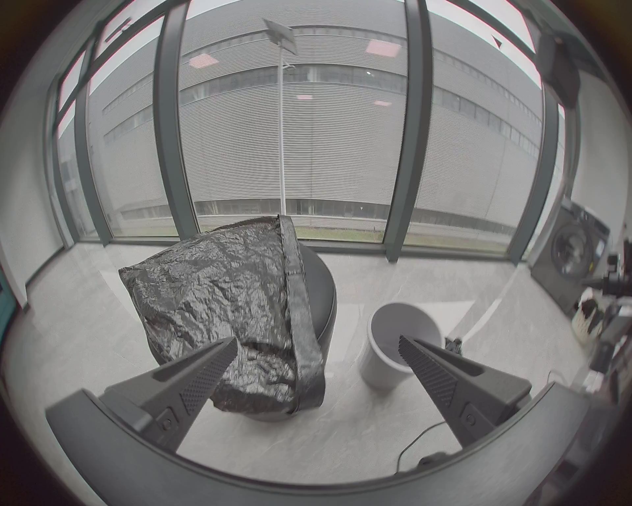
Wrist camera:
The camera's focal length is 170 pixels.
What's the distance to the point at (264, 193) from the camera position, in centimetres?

Roughly 103 cm from the viewpoint.

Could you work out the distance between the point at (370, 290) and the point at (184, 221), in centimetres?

I'd say 131 cm.

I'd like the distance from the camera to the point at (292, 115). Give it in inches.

Around 30 in.

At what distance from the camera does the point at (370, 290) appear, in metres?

Close to 0.88 m.

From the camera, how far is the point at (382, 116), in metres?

0.74 m.

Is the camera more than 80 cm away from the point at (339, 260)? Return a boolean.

True

